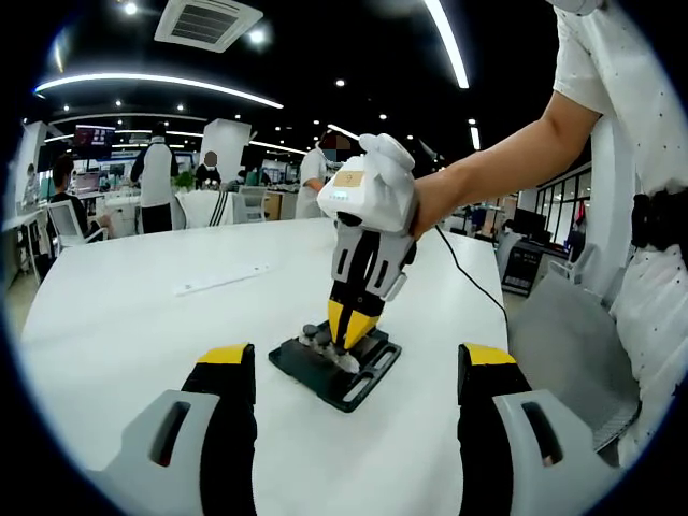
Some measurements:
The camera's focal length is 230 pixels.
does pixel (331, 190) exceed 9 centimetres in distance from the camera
Yes.

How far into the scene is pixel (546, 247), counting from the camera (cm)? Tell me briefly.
Pixel (546, 247) has a depth from the camera of 226.8 centimetres.

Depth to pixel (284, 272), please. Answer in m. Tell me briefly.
In camera coordinates, pixel (284, 272) has a depth of 0.580 metres.

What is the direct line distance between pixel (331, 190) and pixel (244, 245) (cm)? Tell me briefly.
Pixel (331, 190) and pixel (244, 245) are 68.8 centimetres apart.

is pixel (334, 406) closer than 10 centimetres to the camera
No.

